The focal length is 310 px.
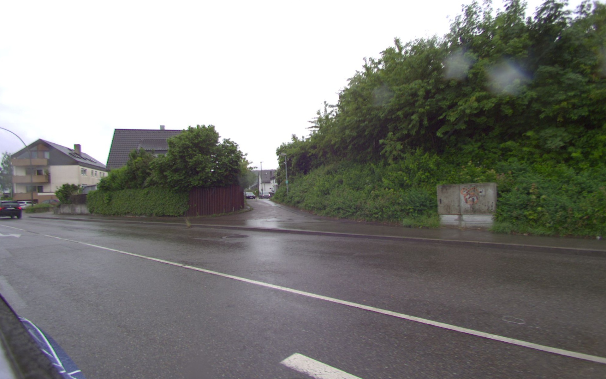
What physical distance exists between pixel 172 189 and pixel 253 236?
32.5ft

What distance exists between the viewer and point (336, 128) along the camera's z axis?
1702 cm

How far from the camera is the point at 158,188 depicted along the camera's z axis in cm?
2012

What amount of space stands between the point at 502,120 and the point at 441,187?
432cm

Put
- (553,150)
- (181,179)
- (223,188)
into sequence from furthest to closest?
(223,188) → (181,179) → (553,150)

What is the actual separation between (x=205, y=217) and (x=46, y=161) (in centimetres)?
4828

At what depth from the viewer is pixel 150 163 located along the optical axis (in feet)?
69.2

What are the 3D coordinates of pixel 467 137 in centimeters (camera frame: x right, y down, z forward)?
(722, -212, 1345)

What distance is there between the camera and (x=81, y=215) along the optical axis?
89.8 ft

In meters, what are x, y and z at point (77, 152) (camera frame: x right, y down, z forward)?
(-42.79, -6.70, 60.95)

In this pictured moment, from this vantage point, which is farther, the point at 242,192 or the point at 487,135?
the point at 242,192

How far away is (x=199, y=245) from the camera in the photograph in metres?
18.9

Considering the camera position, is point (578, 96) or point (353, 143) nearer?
point (578, 96)

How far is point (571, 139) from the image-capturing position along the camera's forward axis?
11324mm

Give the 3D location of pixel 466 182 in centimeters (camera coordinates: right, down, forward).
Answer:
(646, -23, 1211)

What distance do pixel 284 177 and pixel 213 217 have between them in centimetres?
1279

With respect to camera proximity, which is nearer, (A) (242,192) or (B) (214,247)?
(B) (214,247)

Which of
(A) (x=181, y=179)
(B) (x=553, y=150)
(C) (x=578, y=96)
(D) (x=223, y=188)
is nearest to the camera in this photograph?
(C) (x=578, y=96)

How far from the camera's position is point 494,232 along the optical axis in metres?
10.6

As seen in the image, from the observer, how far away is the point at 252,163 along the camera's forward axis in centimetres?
2303

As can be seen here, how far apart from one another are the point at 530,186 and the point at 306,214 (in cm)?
1061

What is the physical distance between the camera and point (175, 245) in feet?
62.7

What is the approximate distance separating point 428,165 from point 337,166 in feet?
23.3
